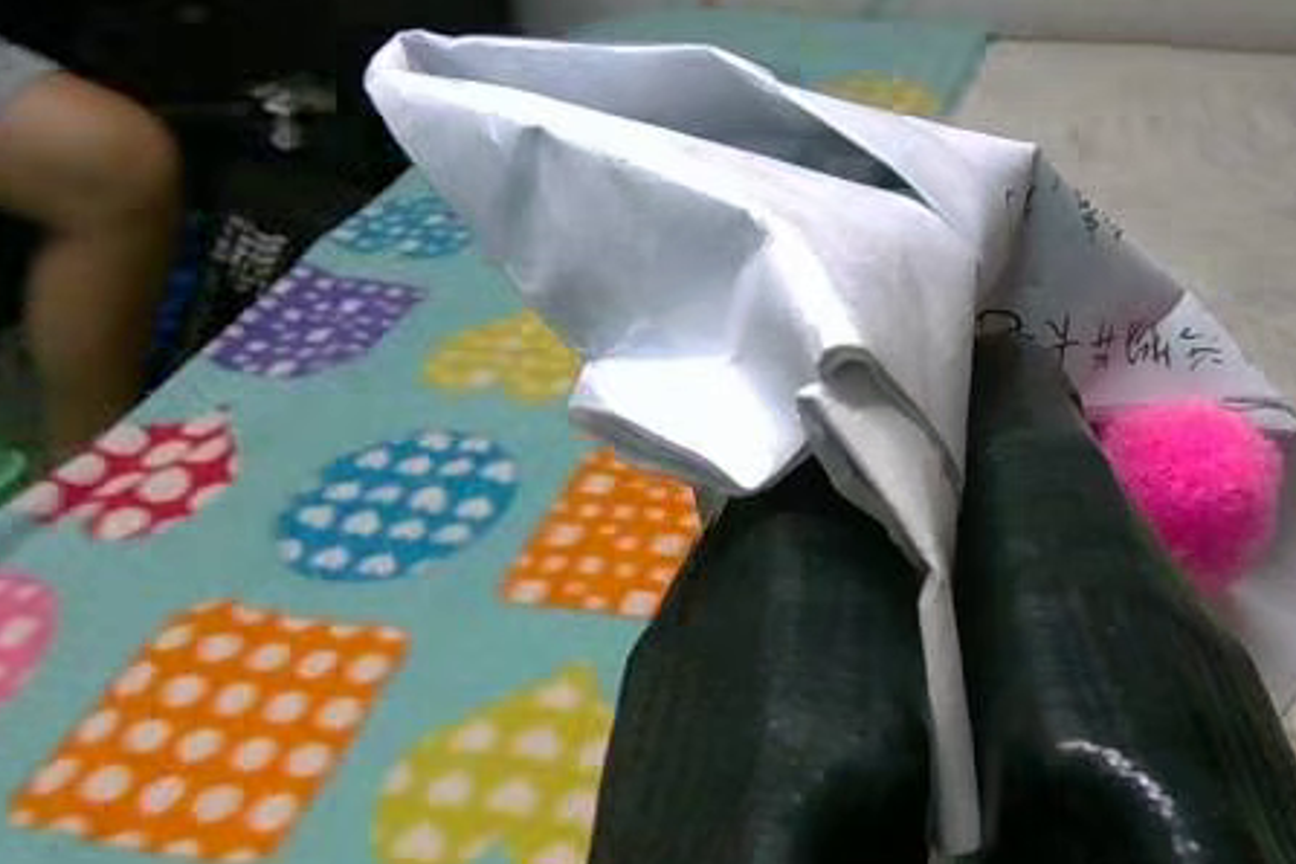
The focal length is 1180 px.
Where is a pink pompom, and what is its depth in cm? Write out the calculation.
Location: (1195, 465)
Edges: (1153, 404), (1260, 552)
Apparent span = √((1260 - 1153)² + (552 - 404)²) = 183 px
Real span ≈ 1.6 cm
Depth = focal length · real span / apparent span = 1180 · 1.6 / 183 = 10.3 cm
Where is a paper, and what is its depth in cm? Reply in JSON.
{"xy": [772, 262], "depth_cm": 7.3}
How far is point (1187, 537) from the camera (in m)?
0.102
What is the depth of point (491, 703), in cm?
54.5
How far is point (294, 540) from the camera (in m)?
0.643
